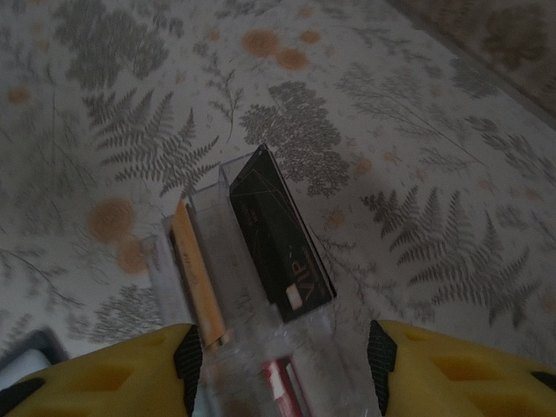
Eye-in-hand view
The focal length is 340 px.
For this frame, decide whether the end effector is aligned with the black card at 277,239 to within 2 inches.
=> yes
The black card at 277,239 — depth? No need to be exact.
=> It's 7 inches away.
